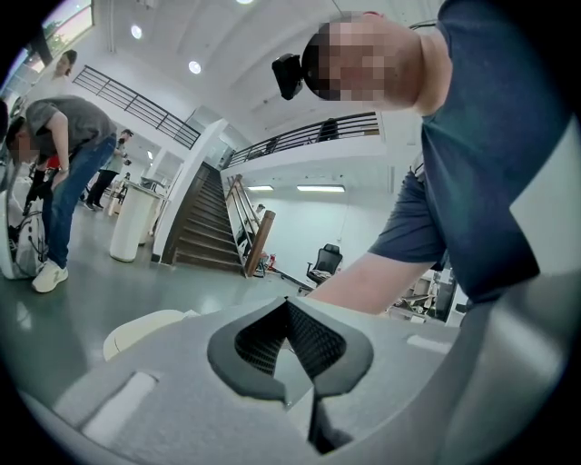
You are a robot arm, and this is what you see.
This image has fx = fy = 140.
<question>Work out how far pixel (247, 229) is from the camera's viewpoint. Measure in feet. Number only.</question>
<answer>10.8</answer>
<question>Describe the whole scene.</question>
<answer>A fisheye view shows a gripper's dark, ridged jaws over a grey surface, with a person in a dark blue T-shirt and a head-mounted device leaning in at the right. Behind is a bright, open two-level room with a staircase, railed balconies, an office chair and a shiny floor. Several other people are on the left, one of them bending over.</answer>
<question>Say the depth of the staircase @ (196, 232). Measure in feet. Number only.</question>
<answer>7.2</answer>
<question>I want to know how far the staircase @ (196, 232) is from pixel (334, 210). Measure in feet. Number only.</question>
<answer>9.9</answer>
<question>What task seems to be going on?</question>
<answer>Handling or setting up a gripper</answer>
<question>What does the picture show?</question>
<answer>A wide-angle gripper view of a person in a dark blue T-shirt leaning close in a large white workspace, with stairs and other people behind.</answer>
<question>How far into the scene is pixel (334, 210), counting from the camera? Measure in feet. Number only.</question>
<answer>10.7</answer>
